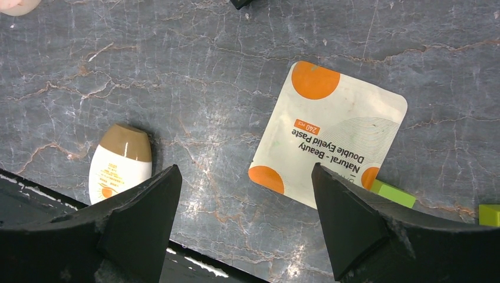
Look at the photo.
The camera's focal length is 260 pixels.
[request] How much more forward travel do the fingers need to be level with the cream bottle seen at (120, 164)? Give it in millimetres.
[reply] around 48mm
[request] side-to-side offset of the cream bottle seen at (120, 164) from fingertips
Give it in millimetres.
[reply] left by 115mm
